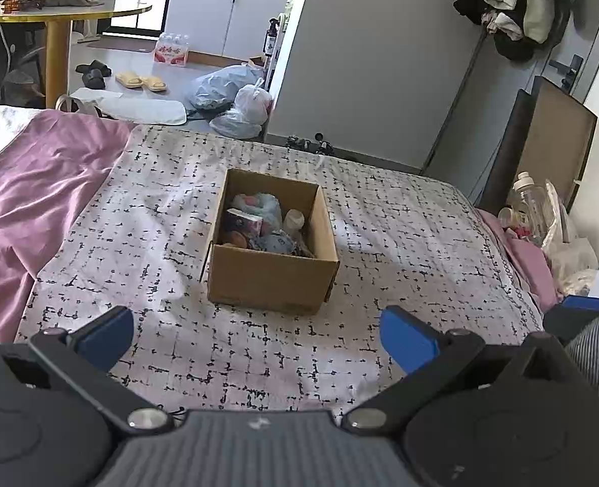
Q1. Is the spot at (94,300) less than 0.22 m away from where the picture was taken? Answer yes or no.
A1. No

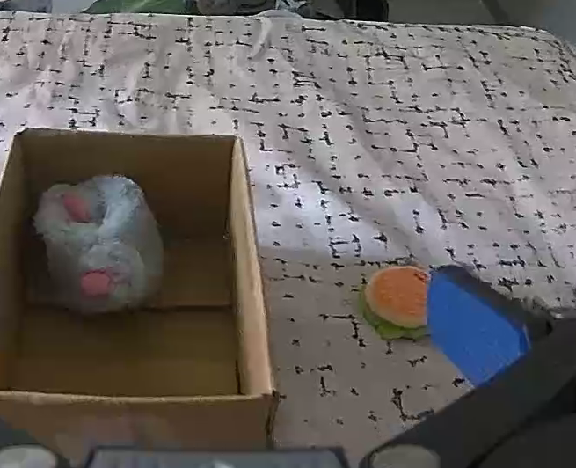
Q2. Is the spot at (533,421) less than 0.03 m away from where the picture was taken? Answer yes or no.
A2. No

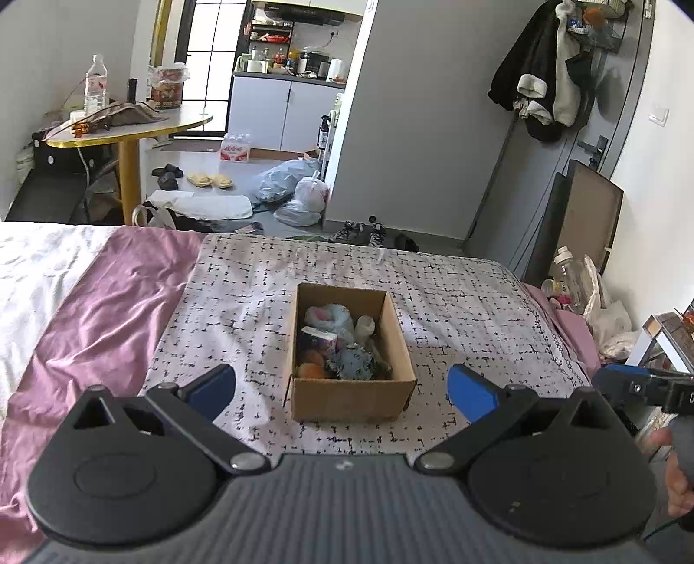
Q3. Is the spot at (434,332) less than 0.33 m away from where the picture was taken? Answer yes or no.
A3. No

